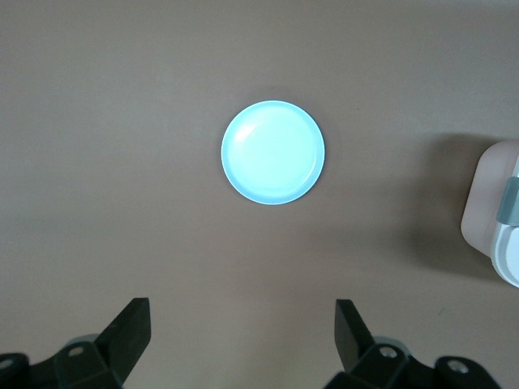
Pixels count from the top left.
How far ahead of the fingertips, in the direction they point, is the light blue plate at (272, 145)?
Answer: 422 mm
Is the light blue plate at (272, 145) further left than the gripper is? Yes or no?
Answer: no
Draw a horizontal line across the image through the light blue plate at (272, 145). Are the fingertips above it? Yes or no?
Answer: no
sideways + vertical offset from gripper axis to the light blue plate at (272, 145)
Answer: right by 29 mm, up by 122 mm
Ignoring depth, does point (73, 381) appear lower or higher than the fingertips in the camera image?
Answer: lower
